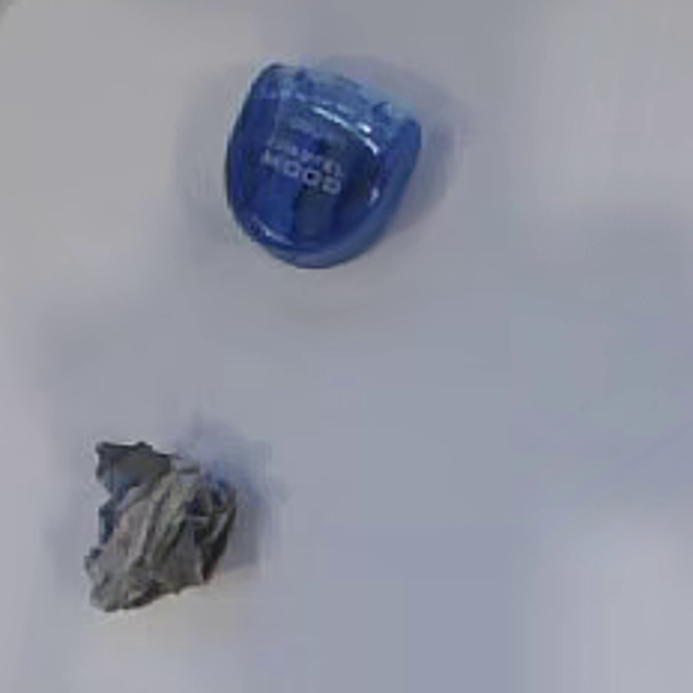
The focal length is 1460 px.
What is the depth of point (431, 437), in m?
0.320
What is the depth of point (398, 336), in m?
0.322
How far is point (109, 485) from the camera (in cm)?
31.1
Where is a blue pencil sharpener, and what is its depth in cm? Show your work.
Pixel: (321, 156)
Edges: (270, 252), (355, 84)
Span in pixels = √((355 - 270)² + (252 - 84)²) = 188 px
True span ≈ 4.0 cm
Depth = focal length · true span / span in pixels = 1460 · 4.0 / 188 = 31.1 cm
